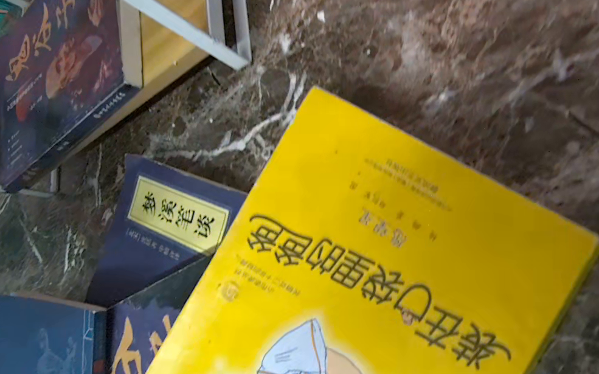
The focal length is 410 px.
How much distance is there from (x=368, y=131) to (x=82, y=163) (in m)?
0.340

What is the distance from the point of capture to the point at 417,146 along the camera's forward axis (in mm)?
180

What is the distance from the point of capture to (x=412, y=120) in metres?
0.211

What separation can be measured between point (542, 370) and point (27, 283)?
0.496m

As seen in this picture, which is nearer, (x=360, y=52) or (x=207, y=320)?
(x=207, y=320)

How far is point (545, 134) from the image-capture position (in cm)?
16.7

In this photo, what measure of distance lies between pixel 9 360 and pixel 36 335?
0.038 meters

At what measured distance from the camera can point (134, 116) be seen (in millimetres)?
385

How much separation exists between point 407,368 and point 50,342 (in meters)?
0.248

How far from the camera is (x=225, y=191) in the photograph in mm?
267

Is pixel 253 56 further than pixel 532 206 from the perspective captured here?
Yes

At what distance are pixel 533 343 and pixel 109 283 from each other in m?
0.285

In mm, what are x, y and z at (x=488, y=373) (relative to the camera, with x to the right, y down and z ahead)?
(74, 68, 150)

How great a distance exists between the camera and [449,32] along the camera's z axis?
0.204m

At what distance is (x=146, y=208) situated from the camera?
308 mm

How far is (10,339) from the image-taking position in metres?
0.323

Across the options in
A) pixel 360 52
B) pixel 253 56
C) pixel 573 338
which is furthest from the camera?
pixel 253 56

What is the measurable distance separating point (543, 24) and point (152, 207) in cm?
26.2

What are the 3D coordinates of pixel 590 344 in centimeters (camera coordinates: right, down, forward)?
(11.4, 5.7, 14.4)

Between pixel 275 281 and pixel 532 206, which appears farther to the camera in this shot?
pixel 275 281

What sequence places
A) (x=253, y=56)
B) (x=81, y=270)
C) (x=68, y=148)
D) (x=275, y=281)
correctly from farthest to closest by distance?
1. (x=81, y=270)
2. (x=68, y=148)
3. (x=253, y=56)
4. (x=275, y=281)

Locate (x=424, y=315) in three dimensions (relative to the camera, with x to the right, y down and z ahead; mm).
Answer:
(53, 51, 167)

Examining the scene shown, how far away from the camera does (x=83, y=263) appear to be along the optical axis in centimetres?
40.2
